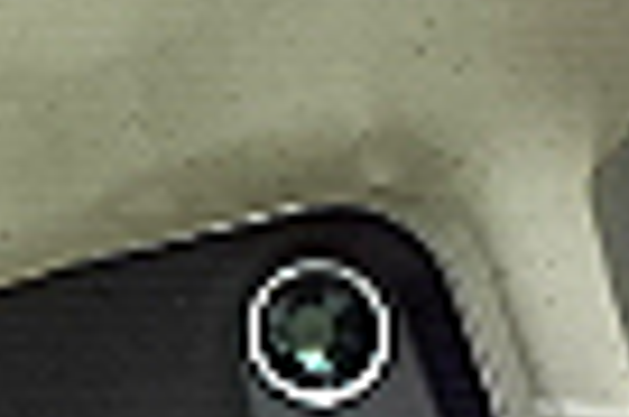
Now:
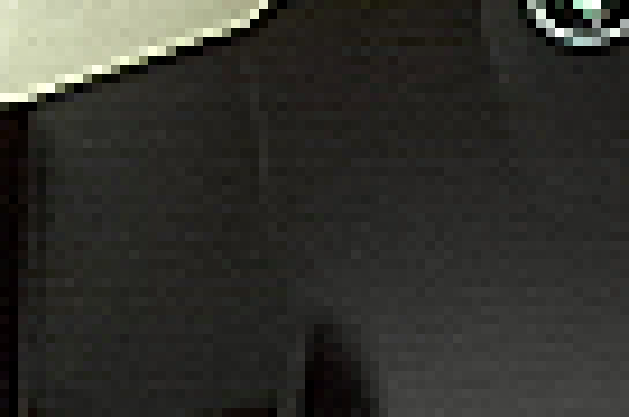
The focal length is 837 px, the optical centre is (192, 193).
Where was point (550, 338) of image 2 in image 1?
out of view
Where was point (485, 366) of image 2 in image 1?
out of view
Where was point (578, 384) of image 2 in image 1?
out of view
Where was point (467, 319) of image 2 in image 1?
out of view
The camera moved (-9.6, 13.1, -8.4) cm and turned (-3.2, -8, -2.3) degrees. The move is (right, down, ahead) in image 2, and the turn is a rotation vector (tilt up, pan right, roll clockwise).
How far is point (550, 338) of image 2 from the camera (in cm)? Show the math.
Same point in image 1: out of view, so can't triangulate
Estimated depth ≈ 38.3 cm
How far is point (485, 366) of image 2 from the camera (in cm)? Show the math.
Same point in image 1: out of view, so can't triangulate
Estimated depth ≈ 38.9 cm
